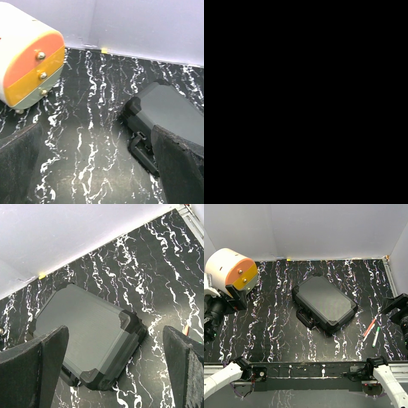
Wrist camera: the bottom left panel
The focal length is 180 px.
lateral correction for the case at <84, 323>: left
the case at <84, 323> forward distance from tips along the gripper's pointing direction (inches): 8.4
